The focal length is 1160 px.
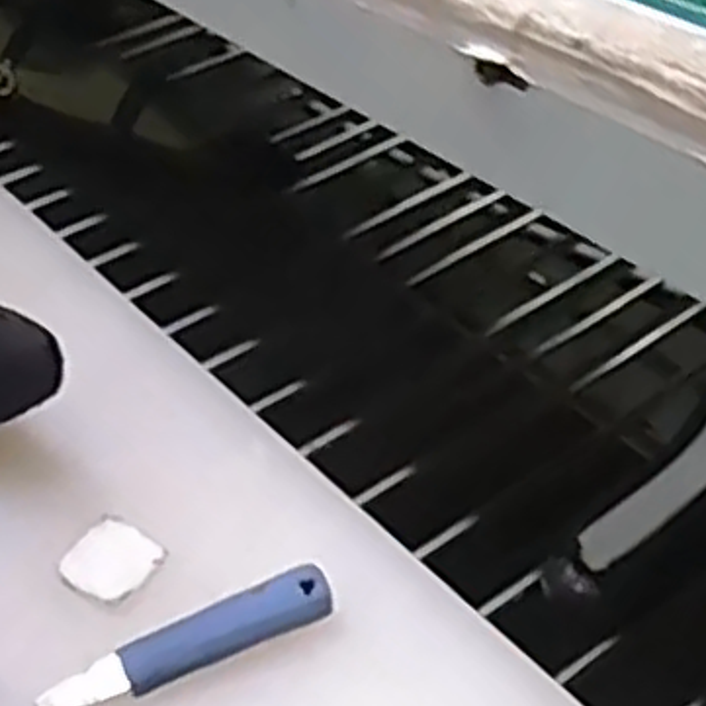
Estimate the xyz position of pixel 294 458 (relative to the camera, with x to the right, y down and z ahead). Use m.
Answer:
(-0.037, 0.068, 0.745)

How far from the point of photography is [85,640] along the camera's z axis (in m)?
0.62

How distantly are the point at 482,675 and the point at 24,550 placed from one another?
0.27 m

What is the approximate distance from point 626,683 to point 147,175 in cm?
65.0

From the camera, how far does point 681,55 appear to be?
404 mm

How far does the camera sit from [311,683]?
0.60m

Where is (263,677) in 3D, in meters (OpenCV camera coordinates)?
(-0.047, 0.170, 0.603)

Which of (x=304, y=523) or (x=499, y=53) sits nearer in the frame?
(x=499, y=53)

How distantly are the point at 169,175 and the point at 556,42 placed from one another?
683 millimetres

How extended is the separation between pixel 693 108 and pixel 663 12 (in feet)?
0.19

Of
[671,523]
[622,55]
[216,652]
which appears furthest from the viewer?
[671,523]

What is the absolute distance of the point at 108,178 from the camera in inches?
42.47

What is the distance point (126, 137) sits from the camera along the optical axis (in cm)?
106.8

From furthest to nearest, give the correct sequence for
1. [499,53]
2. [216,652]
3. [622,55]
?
[216,652]
[499,53]
[622,55]

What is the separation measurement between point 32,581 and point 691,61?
44.8 cm

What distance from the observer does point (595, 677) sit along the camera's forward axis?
25.42 inches

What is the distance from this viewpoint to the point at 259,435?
754 mm

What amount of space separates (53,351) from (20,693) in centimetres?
20.3

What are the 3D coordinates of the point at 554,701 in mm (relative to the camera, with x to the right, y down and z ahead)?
(103, 178, 580)

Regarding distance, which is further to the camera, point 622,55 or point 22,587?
point 22,587

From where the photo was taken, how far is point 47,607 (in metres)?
0.64

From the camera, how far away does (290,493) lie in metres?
0.71
